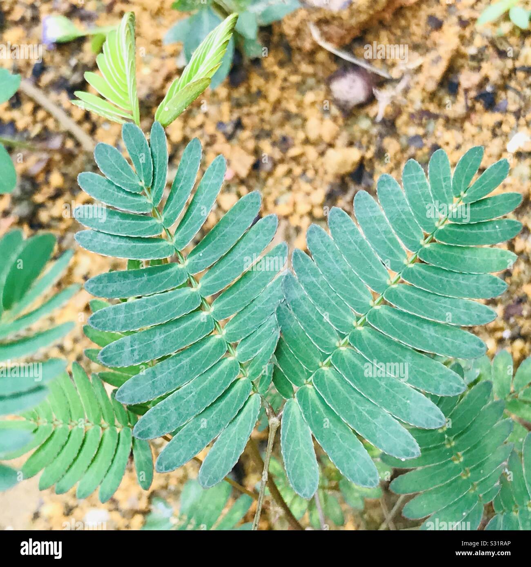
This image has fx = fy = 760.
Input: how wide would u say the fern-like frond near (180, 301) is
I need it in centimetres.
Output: 2.1 cm
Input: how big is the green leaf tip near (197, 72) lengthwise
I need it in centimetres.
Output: 1.5 cm
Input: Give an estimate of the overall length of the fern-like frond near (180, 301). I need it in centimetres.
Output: 3.9 cm
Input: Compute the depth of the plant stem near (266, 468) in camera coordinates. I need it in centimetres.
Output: 8.7 cm
